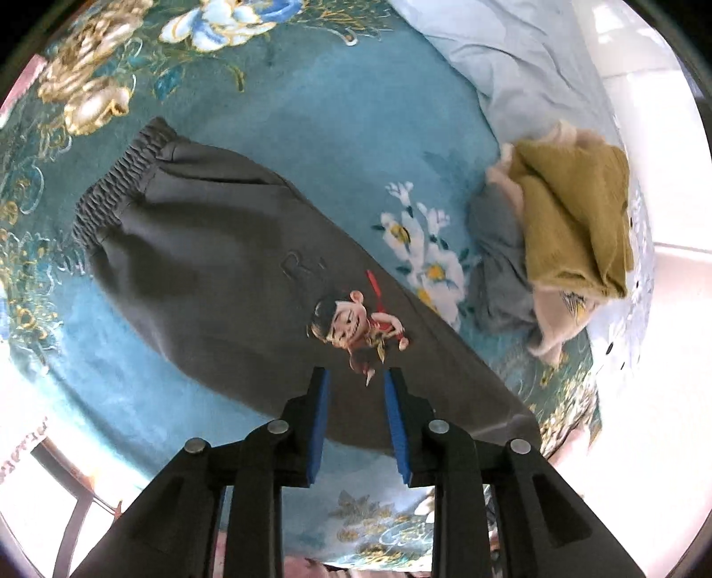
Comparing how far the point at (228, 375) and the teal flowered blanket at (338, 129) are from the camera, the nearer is the point at (228, 375).
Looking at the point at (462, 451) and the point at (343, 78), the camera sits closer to the point at (462, 451).
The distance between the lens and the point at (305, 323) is 0.242m.
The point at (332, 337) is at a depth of 0.254m.
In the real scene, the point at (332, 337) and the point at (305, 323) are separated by 0.030m, point to point.
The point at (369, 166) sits 0.268m from the camera.
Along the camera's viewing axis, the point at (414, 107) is 0.272m out.
